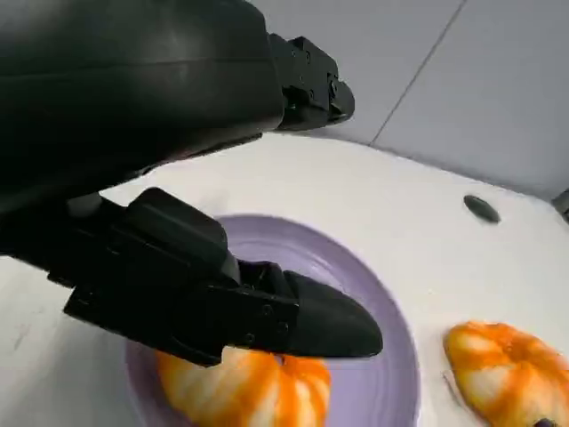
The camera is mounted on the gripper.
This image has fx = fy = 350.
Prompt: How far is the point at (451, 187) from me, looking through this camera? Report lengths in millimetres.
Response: About 497 mm.

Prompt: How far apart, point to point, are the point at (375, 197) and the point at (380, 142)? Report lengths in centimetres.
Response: About 9.4 cm.

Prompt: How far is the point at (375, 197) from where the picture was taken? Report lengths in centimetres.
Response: About 41.5 cm.

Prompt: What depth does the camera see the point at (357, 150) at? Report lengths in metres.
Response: About 0.473 m.

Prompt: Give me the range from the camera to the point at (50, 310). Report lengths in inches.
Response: About 8.3 in.

